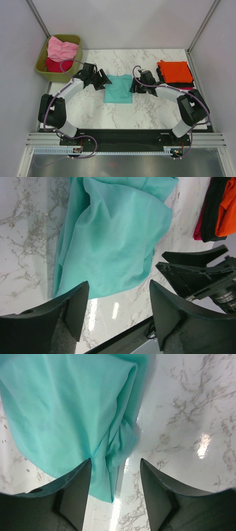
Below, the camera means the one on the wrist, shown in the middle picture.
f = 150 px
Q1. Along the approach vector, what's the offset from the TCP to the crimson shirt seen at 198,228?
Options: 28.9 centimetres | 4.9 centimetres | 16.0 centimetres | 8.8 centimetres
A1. 28.9 centimetres

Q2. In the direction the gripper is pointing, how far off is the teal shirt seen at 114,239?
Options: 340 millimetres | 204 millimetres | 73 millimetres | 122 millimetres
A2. 73 millimetres

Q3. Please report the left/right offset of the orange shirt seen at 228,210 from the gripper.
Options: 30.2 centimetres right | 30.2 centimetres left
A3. 30.2 centimetres right

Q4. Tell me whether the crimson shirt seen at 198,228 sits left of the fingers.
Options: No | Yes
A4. No

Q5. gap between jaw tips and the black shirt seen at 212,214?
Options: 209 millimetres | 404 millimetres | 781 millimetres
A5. 404 millimetres

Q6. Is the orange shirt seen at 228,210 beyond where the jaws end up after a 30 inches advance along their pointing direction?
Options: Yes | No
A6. No

